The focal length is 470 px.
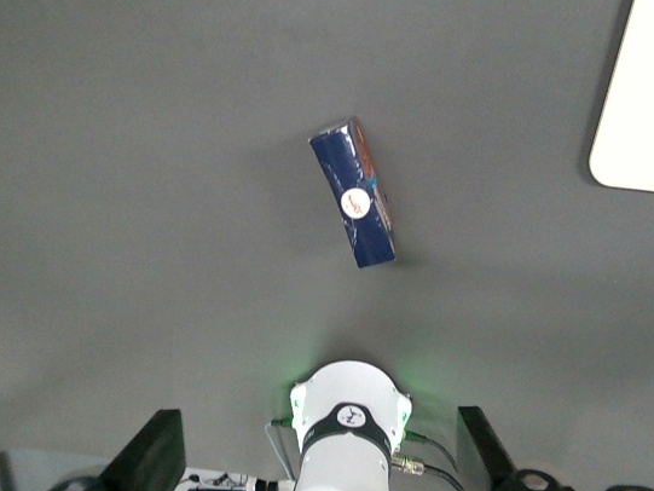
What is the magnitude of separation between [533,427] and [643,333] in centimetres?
21.2

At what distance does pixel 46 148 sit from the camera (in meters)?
0.638

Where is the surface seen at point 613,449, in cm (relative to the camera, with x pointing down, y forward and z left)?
(31.5, 69.0, -44.2)

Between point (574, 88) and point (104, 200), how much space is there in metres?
0.618

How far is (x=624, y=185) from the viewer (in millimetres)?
541

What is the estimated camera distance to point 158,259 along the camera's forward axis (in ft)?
2.240

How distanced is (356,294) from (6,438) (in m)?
0.650

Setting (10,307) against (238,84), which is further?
(10,307)

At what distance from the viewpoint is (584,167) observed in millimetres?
571

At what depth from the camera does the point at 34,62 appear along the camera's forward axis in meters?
0.599

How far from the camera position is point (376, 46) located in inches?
21.57

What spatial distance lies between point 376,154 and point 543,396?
0.438 metres

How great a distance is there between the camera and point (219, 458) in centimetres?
77.4

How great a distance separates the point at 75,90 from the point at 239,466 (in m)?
0.610

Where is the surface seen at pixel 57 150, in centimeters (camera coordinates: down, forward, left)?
(-12.5, 63.7, 35.5)

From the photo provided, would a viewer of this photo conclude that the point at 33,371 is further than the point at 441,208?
Yes

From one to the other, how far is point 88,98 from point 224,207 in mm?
213

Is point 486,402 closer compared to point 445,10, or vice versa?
point 445,10

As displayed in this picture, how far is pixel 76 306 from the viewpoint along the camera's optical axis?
0.721 m

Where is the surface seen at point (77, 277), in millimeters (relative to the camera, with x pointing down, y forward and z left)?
(48, 704, 366)

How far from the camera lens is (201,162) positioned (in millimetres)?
624
